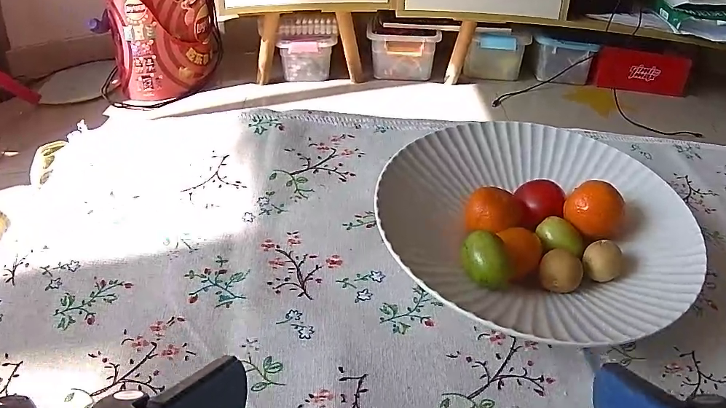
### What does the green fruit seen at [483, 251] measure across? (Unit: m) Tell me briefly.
Approximately 0.026 meters.

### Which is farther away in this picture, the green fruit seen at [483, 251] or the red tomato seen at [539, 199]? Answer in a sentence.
It's the red tomato.

